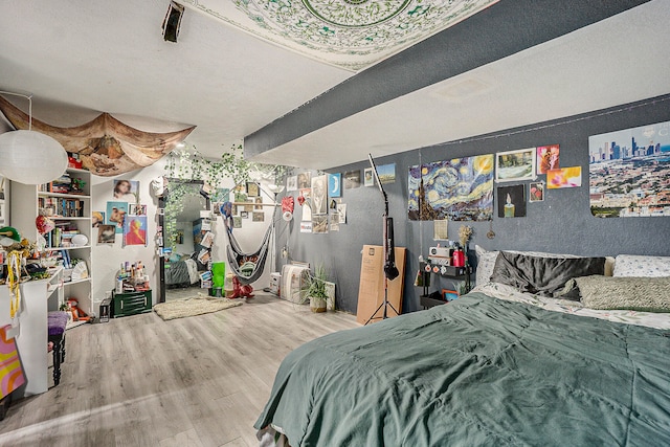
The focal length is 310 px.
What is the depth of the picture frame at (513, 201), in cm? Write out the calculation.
Edge pixels: (512, 185), (512, 217)
Actual span: about 28.2 cm
Span in pixels = 217 - 185 = 32 px
Distance from the camera = focal length * actual span / span in pixels = 310 * 28.2 / 32 = 273.2 cm
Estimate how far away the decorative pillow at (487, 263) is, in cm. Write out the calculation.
Edge pixels: (477, 244), (477, 286)
Actual span: about 36.9 cm
Span in pixels = 286 - 244 = 42 px
Distance from the camera = focal length * actual span / span in pixels = 310 * 36.9 / 42 = 272.4 cm
